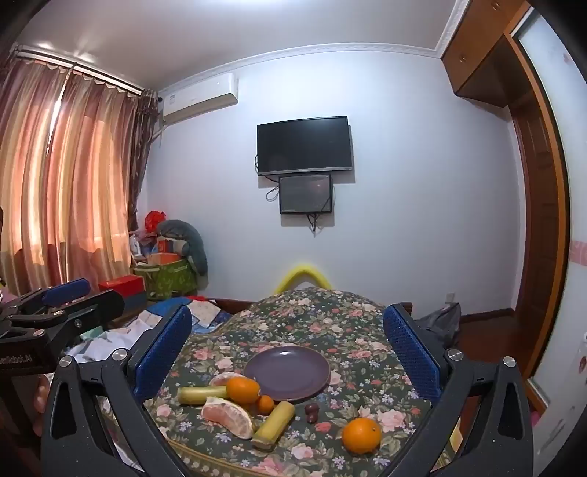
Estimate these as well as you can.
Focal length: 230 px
> the depth at the empty purple plate seen at (287, 372) in feet? Return JSON.
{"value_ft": 1.5}
> How far is the spot at (371, 132) from me, looking through this camera in feet? Return JSON.
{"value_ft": 5.0}
> Range to the floral cushion seen at (367, 330) in feet? Return JSON.
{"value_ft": 2.2}
